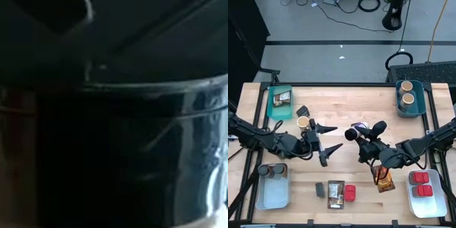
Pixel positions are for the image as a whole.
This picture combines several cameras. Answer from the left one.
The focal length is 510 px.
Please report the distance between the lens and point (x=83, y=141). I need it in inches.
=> about 2.7 in
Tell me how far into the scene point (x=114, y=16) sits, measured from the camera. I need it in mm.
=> about 1519 mm
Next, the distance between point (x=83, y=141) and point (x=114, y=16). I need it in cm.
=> about 147.6 cm
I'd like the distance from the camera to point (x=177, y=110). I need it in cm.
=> about 7.2 cm
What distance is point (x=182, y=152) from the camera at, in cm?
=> about 7.4 cm
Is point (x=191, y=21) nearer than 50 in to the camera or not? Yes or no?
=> no
